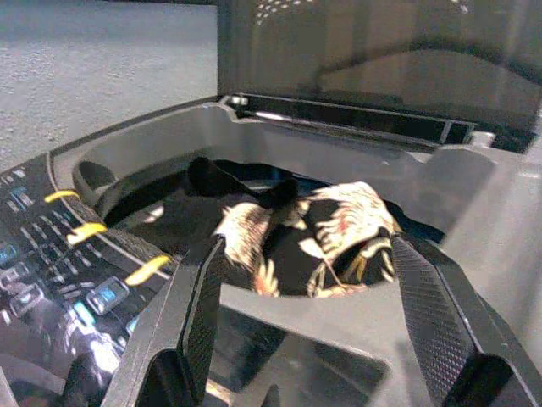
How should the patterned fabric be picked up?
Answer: Pinch a loose fold and lift gently.
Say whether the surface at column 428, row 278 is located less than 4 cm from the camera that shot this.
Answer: no
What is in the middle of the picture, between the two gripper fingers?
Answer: It is a crumpled piece of black fabric with a cream and tan floral or feather-like pattern.
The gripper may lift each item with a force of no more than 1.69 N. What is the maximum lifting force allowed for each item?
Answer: The maximum lifting force allowed is 1.69 N.
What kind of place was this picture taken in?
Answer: It looks like the open top of a laundry machine, with a textured pale wall behind it.
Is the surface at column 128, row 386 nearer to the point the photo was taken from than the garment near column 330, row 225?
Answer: yes
